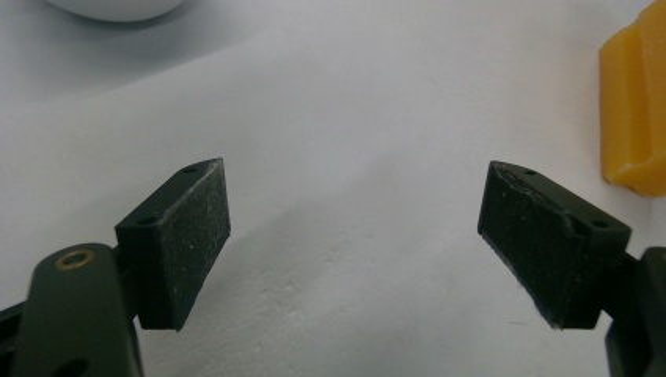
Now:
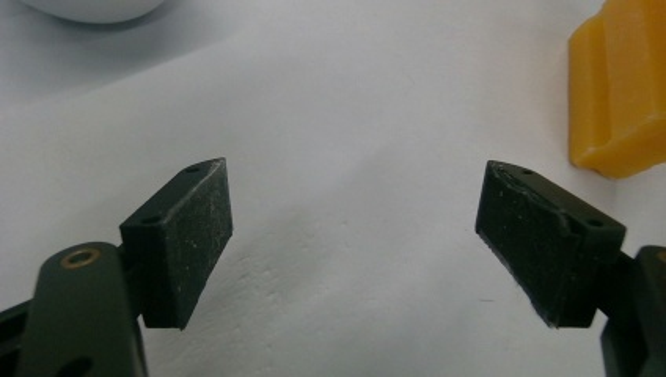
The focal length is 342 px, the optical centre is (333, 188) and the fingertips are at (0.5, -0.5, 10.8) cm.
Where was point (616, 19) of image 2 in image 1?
[653, 30]
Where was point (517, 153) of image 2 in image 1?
[547, 166]
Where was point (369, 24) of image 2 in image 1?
[395, 28]
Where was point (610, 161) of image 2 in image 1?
[648, 178]
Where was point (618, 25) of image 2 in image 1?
[655, 37]
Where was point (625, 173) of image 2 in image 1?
[663, 191]
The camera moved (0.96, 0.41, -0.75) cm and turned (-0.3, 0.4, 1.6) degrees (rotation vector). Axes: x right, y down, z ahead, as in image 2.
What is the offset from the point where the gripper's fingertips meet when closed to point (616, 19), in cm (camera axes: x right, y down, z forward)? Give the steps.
In image 1: (653, 30)
Lens distortion: small
Corrected for the turn = (653, 30) rotated by (0.3, -0.4, -1.6) degrees = (645, 20)
Disparity in x = 645 − 616 = 29 px
Pixels from centre = 645 − 333 = 312 px
Depth = (focal length × move right − pixels from centre × move ahead) ÷ disparity = (342 × 0.96 − 312 × (-0.75)) ÷ 29 = (328.32 − (-234)) ÷ 29 = 562.32 ÷ 29 = 19.4 cm
Right of the camera ≈ 16.2 cm
Down from the camera ≈ -9.7 cm
Offset = (right, down, depth) − fingertips = (16.2, -9.7, 19.4) − (0.5, -0.5, 10.8) = (15.7, -9.2, 8.6) cm
Between the fingers? no
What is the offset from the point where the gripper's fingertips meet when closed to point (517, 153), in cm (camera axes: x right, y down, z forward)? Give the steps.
In image 1: (547, 166)
Lens distortion: small
Corrected for the turn = (547, 166) rotated by (0.3, -0.4, -1.6) degrees = (543, 158)
Disparity in x = 543 − 517 = 26 px
Pixels from centre = 543 − 333 = 210 px
Depth = (focal length × move right − pixels from centre × move ahead) ÷ disparity = (342 × 0.96 − 210 × (-0.75)) ÷ 26 = (328.32 − (-157.5)) ÷ 26 = 485.82 ÷ 26 = 18.7 cm
Right of the camera ≈ 10.2 cm
Down from the camera ≈ -2.0 cm
Offset = (right, down, depth) − fingertips = (10.2, -2.0, 18.7) − (0.5, -0.5, 10.8) = (9.7, -1.5, 7.9) cm
Between the fingers? no
